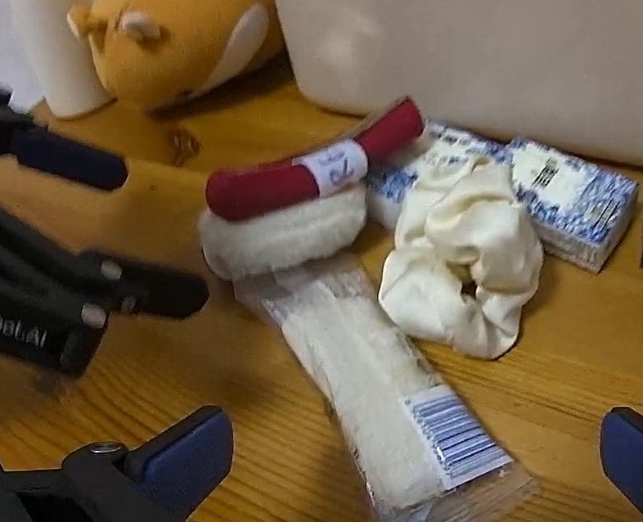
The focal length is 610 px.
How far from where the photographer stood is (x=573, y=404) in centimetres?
19.2

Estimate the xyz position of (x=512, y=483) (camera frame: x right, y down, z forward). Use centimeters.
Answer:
(5.6, 6.7, 16.9)

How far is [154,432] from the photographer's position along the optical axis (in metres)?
0.21

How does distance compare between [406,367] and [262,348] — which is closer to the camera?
[406,367]

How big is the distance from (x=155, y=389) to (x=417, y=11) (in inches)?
7.68

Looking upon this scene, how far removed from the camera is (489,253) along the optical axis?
0.631 ft

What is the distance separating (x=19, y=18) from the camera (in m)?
0.36

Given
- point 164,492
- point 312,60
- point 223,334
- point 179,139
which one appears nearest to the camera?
point 164,492

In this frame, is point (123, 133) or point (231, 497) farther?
point (123, 133)

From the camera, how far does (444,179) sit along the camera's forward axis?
0.23m

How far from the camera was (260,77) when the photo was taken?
1.300ft

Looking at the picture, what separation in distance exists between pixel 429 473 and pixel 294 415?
0.187 feet

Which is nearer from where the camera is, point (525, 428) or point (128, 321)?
point (525, 428)

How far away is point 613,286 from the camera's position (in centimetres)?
22.4

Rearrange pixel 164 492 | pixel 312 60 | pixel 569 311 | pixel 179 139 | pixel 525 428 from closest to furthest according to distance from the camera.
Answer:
pixel 164 492
pixel 525 428
pixel 569 311
pixel 312 60
pixel 179 139

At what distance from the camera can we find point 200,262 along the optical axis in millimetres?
275

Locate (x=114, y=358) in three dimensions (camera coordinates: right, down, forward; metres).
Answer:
(-0.088, 0.040, 0.244)

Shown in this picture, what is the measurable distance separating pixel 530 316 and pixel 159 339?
0.15m

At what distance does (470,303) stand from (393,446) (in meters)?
0.05

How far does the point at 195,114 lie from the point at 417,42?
162mm

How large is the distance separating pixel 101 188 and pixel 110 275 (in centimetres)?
10.2

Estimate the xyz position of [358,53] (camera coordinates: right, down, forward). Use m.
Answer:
(0.016, -0.103, 0.293)

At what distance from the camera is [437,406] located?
0.18 metres
